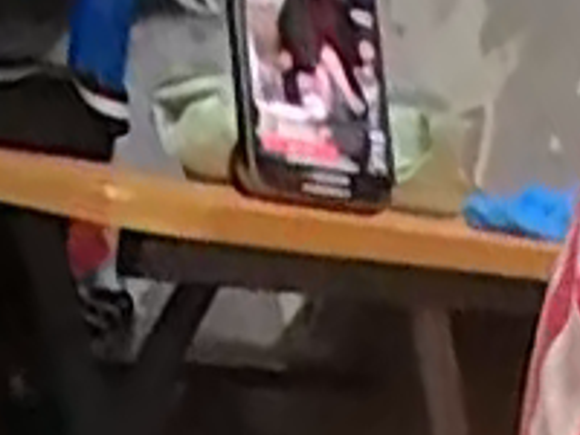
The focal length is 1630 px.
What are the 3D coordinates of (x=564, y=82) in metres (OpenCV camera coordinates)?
(0.250, -0.123, 1.494)

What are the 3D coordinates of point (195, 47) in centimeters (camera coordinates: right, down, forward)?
(-10.9, -19.7, 192.1)

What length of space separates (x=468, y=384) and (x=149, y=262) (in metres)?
0.254

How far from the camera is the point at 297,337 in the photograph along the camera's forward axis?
1.538m

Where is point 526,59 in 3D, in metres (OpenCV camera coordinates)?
(0.221, -0.147, 1.529)

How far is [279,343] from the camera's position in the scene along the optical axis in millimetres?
1529

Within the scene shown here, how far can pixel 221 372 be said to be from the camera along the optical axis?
4.782 ft

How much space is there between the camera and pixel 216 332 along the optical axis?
1437 millimetres

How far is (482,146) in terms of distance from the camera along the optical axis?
1519 millimetres

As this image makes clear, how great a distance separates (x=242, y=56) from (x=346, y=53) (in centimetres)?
6.1

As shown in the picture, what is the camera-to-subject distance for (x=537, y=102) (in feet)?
4.906

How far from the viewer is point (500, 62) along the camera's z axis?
1.552 m

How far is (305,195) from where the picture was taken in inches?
28.96

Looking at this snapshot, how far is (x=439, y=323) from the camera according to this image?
0.893m
